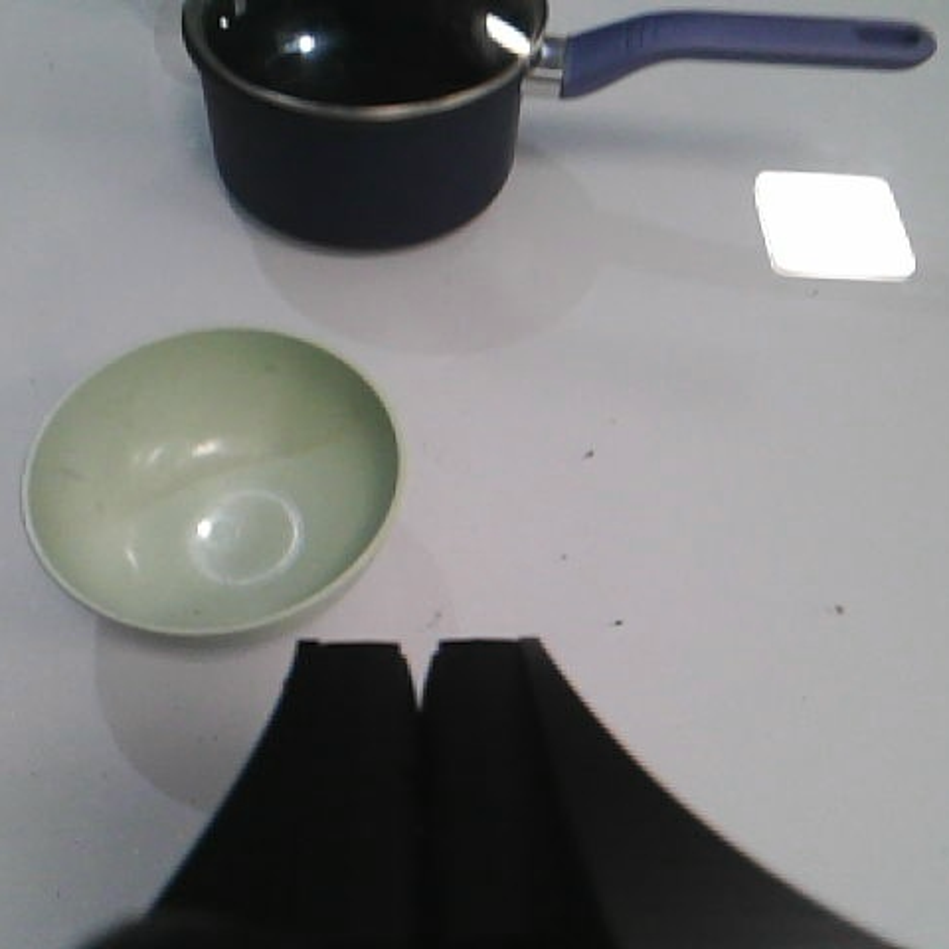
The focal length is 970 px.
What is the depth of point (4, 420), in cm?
43.0
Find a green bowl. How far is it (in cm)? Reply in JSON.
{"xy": [212, 485], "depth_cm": 41.6}
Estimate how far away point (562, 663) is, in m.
0.371
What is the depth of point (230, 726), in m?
0.354
